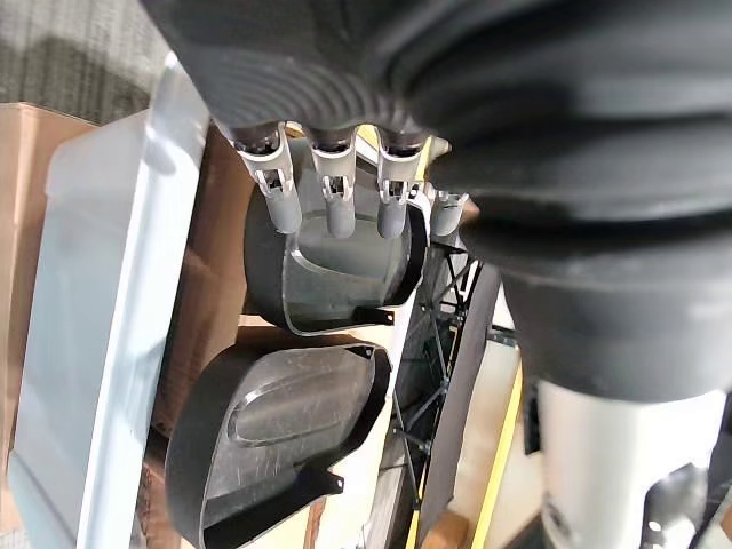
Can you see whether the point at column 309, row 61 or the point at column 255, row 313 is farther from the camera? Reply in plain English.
the point at column 255, row 313
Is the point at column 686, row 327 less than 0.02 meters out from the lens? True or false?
False
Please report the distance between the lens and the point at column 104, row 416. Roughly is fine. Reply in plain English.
The depth is 0.19 meters.
